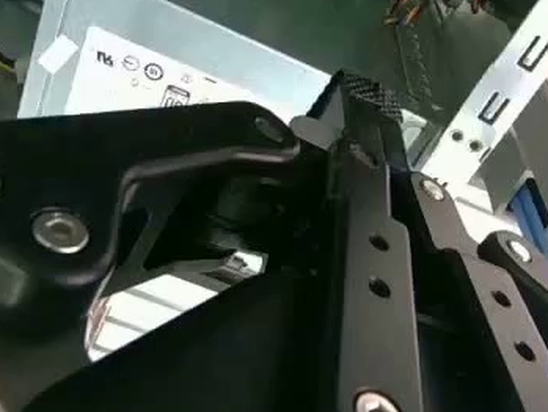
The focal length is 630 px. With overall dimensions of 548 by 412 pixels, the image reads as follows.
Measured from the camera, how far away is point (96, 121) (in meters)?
0.095

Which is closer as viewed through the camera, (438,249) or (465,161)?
(438,249)

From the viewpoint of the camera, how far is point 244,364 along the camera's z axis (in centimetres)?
7.4

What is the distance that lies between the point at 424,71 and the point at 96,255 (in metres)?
0.196

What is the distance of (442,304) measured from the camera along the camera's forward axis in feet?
0.330

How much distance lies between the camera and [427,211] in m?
0.117

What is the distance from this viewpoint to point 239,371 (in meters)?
0.073

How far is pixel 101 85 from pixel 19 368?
0.547ft

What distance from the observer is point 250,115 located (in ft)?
0.376

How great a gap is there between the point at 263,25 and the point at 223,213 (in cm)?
12.7

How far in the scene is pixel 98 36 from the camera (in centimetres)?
21.1

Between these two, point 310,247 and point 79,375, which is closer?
point 79,375

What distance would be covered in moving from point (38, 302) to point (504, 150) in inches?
14.23

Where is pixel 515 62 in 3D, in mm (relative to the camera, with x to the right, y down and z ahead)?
(75, -44, 186)

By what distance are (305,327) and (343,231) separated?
0.017m

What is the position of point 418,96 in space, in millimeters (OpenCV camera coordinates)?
(53, -40, 224)

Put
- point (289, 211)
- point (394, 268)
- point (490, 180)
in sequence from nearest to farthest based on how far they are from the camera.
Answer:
point (394, 268) → point (289, 211) → point (490, 180)

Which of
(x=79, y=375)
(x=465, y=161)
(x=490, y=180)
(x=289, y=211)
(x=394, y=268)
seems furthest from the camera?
(x=490, y=180)

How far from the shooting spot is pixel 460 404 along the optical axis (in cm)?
8.1

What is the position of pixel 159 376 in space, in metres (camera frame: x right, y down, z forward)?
(-0.012, 0.018, 0.068)

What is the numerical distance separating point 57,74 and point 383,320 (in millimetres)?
179

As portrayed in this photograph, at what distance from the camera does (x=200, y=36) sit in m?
0.207

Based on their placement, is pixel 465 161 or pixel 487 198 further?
pixel 487 198
